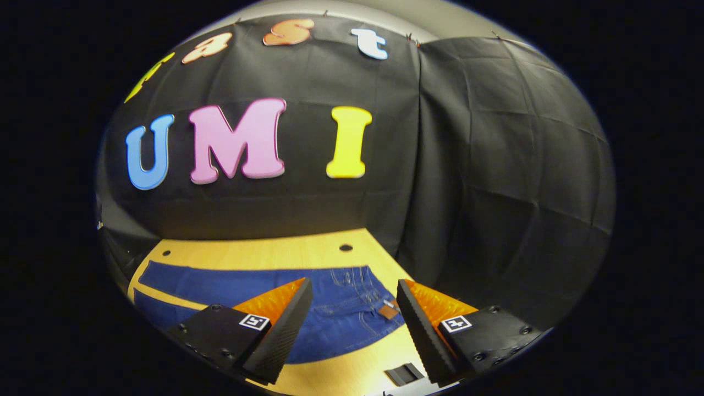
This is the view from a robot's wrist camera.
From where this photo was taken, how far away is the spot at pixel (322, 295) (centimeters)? 41.4
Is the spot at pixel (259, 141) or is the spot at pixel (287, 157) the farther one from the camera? spot at pixel (287, 157)
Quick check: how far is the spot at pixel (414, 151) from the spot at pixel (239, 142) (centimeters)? 71.5
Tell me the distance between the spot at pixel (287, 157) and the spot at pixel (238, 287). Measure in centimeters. 49.5
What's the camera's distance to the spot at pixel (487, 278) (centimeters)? 55.1
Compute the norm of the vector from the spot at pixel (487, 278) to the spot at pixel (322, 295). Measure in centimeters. 70.8
